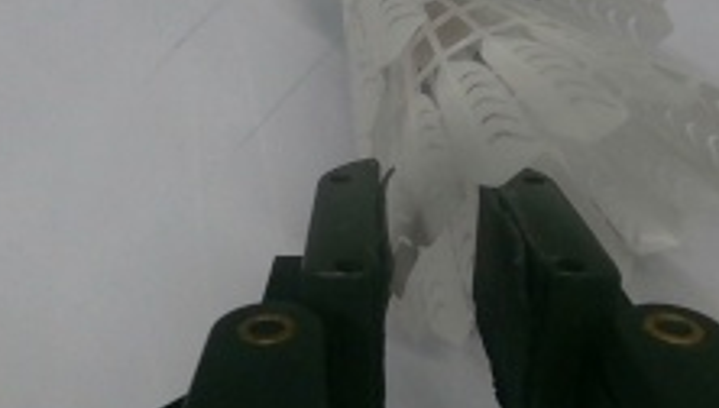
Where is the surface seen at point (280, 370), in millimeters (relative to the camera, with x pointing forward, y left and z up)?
(67, 7, -16)

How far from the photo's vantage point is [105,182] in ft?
0.520

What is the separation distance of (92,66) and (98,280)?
0.174 feet

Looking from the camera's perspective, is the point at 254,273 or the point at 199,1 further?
the point at 199,1

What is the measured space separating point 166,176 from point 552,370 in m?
0.106

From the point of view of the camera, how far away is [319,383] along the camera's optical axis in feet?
0.212

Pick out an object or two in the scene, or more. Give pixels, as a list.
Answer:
- shuttlecock (500, 24)

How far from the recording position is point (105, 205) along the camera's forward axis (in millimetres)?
157

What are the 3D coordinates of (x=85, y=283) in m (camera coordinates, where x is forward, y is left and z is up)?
(0.151, 0.058, -0.017)

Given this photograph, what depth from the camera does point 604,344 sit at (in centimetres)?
7.4

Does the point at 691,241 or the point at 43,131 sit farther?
the point at 43,131

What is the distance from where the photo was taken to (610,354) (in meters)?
0.072

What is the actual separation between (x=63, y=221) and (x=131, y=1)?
0.189 ft

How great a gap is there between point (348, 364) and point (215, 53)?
4.31 inches

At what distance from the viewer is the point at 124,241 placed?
0.153m

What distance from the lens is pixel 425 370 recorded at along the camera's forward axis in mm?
137

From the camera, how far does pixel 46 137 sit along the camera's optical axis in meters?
0.164
